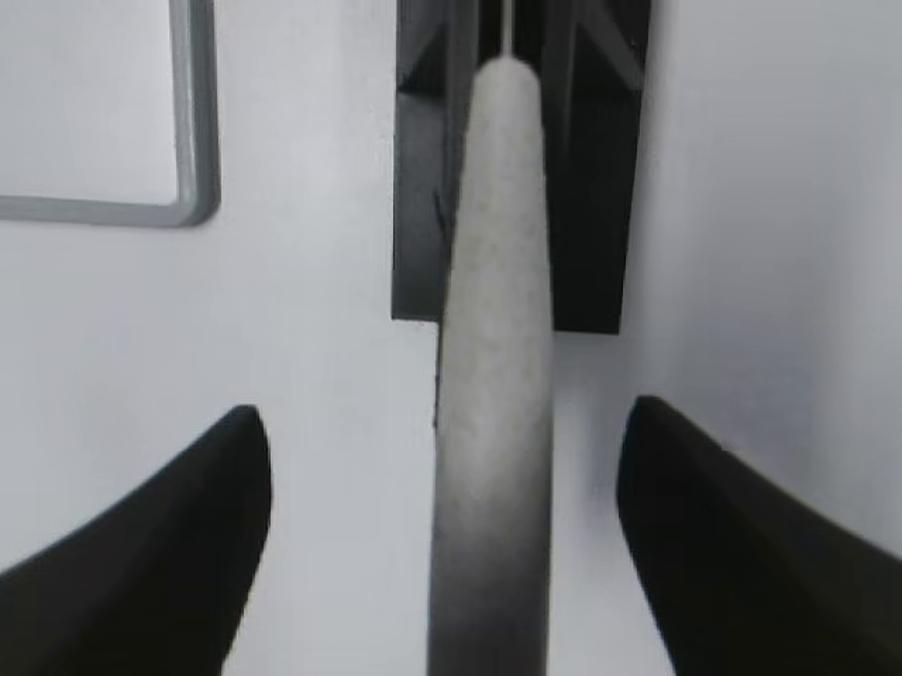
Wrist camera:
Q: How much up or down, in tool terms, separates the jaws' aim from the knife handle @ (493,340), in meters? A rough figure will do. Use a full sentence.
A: Aligning the fingers with the knife handle @ (493,340), as seen in the wrist camera, takes a vertical move of 0.03 meters up.
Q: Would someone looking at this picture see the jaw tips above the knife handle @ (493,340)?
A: No.
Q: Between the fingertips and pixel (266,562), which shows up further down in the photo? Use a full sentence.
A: Pixel (266,562) is further down in the photo.
